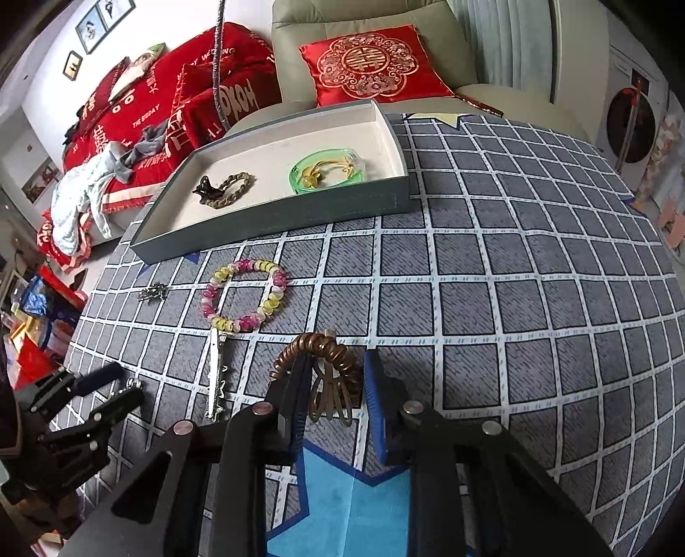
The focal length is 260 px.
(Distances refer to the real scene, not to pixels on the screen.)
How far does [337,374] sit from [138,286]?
9.91 inches

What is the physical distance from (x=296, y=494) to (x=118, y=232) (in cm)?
168.4

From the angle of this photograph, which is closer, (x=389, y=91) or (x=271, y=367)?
(x=271, y=367)

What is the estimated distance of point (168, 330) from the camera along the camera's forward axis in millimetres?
192

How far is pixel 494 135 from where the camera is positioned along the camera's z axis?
0.25 meters

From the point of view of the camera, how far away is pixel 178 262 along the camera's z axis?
237mm

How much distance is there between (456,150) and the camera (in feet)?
0.79

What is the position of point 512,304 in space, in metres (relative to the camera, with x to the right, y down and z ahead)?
(0.113, 0.008, 0.141)

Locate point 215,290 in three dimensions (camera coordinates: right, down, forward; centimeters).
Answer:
(-9.8, -0.1, 20.1)

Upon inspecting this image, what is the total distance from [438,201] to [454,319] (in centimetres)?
10.8

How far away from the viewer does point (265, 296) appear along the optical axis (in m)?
0.19

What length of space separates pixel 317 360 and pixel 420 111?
2.068 feet

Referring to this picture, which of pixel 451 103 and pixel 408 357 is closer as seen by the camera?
pixel 408 357

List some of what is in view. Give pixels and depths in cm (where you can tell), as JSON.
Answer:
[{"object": "brown coil ring", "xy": [317, 350]}, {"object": "brown hair clip", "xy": [329, 395], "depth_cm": 12.8}]

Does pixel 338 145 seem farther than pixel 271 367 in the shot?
Yes

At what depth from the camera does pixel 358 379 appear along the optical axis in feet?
0.43

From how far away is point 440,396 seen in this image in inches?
4.94

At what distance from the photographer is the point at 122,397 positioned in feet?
0.46
